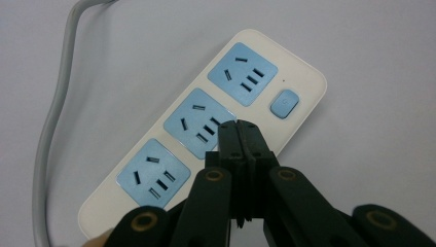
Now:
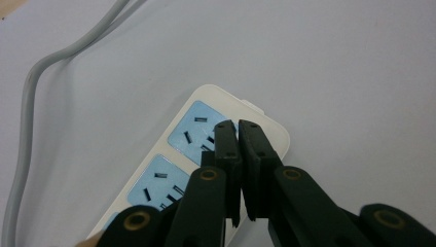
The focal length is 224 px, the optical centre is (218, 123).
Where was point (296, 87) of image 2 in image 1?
[329, 49]
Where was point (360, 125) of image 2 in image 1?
[390, 88]
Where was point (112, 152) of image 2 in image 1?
[145, 93]
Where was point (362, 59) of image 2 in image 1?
[396, 28]
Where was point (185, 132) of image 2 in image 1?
[225, 70]
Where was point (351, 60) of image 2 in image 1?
[385, 28]
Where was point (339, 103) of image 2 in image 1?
[371, 67]
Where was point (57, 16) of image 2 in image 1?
out of view
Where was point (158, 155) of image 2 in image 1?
[197, 89]
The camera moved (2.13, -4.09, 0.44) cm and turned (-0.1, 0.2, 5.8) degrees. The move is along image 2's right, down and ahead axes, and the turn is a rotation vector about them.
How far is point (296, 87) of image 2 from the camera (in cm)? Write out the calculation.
Same point in image 1: (329, 49)
Lens distortion: small
Without the rotation = (329, 49) rotated by (0.1, -0.2, -5.8) degrees = (320, 38)
Parallax in y = 38 − 87 = -49 px
Pixels from centre = 38 − 123 = -85 px
Depth = (focal length × move down − pixels from centre × move ahead) ÷ parallax = (224 × (-4.09) − (-85) × 0.44) ÷ (-49) = (-916.16 − (-37.4)) ÷ (-49) = -878.76 ÷ (-49) = 17.9 cm
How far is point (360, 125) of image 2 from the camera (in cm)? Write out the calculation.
Same point in image 1: (390, 88)
Lens distortion: small
Without the rotation = (390, 88) rotated by (0.1, -0.2, -5.8) degrees = (384, 71)
Parallax in y = 71 − 125 = -54 px
Pixels from centre = 71 − 123 = -52 px
Depth = (focal length × move down − pixels from centre × move ahead) ÷ parallax = (224 × (-4.09) − (-52) × 0.44) ÷ (-54) = (-916.16 − (-22.88)) ÷ (-54) = -893.28 ÷ (-54) = 16.5 cm
